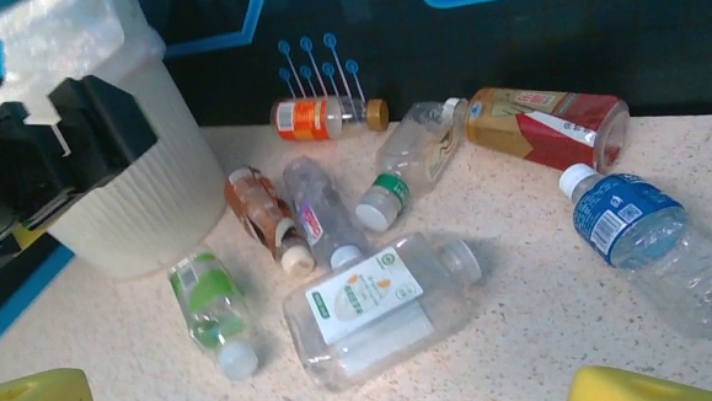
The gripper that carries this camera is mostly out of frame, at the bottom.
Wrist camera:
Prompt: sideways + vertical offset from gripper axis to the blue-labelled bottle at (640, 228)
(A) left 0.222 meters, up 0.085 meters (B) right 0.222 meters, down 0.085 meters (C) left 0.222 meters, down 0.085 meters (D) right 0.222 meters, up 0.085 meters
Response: B

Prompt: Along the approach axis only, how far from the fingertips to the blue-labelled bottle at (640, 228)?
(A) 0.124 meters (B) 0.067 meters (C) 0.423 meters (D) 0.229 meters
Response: D

